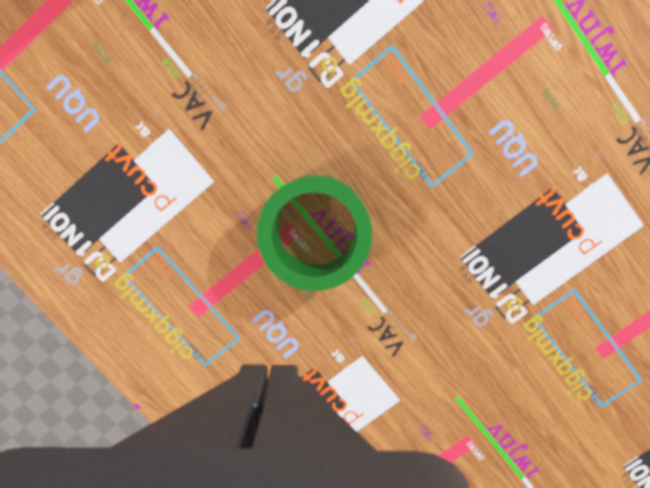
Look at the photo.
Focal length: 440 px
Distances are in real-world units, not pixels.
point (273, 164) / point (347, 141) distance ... 2.9 in.
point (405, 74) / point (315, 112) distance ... 3.6 in.
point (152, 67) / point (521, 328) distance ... 17.4 in.
